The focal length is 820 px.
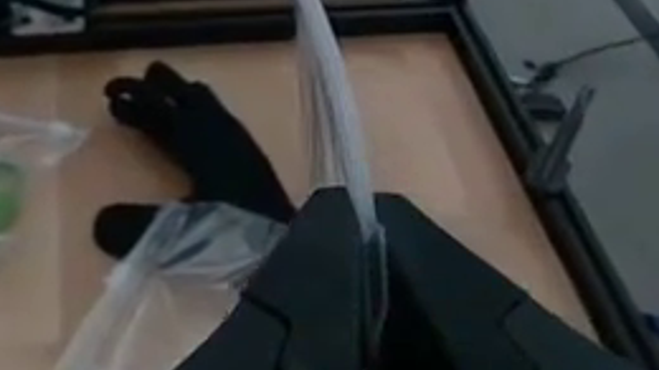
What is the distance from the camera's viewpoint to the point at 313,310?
7.4 centimetres

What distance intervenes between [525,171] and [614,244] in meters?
1.010

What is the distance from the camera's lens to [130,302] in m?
0.463

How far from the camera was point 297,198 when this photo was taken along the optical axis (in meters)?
0.526

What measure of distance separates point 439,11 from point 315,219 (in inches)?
22.37

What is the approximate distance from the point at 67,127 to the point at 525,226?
0.994 feet

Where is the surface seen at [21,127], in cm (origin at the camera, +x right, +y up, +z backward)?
(-20.2, 3.7, -52.6)

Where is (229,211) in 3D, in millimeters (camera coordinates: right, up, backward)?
(-56, -14, -457)

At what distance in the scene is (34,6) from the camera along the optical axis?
56.8cm

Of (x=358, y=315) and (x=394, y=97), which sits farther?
(x=394, y=97)

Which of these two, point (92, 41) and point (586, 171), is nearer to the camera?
point (92, 41)

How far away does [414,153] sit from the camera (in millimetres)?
568

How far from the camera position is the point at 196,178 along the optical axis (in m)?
0.497

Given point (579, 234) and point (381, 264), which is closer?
point (381, 264)

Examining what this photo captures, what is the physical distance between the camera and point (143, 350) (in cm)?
44.8

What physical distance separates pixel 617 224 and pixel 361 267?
5.002ft

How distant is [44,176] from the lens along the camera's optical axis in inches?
19.99
